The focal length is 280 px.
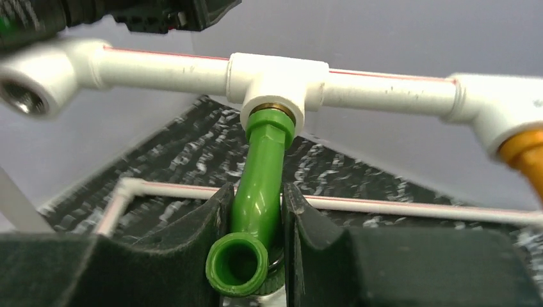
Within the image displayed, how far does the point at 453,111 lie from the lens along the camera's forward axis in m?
0.179

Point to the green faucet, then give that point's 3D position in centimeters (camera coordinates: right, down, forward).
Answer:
(264,154), at (-0.4, -0.1, 13.7)

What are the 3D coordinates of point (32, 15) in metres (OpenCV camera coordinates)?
(-0.130, -0.076, 0.149)

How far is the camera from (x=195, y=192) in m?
0.559

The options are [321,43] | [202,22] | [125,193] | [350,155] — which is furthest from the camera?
[350,155]

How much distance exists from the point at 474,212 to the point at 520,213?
9.8 centimetres

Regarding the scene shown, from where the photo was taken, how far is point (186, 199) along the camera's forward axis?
566 millimetres

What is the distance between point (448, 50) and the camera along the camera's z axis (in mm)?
483

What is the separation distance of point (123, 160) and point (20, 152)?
0.179m

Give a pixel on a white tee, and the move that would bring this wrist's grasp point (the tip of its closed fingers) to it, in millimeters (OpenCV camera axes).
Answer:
[276,79], offset (11, -63, 13)

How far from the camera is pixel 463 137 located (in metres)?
0.556

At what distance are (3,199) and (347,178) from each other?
0.576 m

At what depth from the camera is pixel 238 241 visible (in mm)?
95

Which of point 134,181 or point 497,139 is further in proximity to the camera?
point 134,181

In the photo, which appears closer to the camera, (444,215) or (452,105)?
(452,105)

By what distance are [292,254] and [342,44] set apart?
554mm

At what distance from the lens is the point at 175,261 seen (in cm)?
6.3

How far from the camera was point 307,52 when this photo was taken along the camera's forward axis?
2.015 ft

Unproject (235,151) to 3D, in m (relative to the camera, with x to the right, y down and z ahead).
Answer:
(-0.088, -0.012, 0.682)
